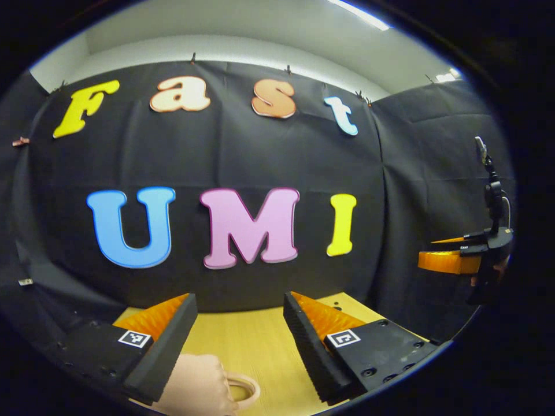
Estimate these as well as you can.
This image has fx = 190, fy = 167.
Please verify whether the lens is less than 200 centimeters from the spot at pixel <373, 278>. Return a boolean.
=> True
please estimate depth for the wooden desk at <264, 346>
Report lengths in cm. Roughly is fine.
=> 49
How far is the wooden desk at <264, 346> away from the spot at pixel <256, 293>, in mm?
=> 269
